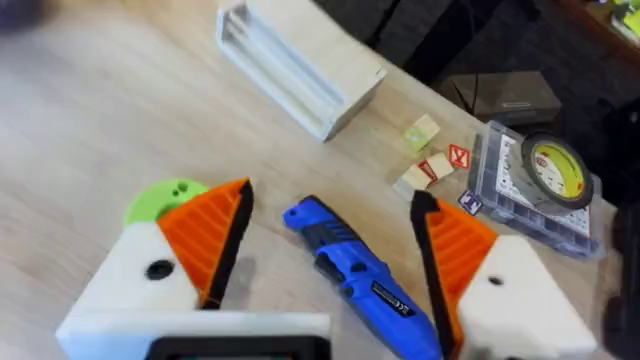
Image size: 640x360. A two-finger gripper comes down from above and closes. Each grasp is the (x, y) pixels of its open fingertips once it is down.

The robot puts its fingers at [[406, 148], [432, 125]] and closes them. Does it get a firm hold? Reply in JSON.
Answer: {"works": true}

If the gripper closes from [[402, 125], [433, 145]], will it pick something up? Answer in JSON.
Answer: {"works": true}

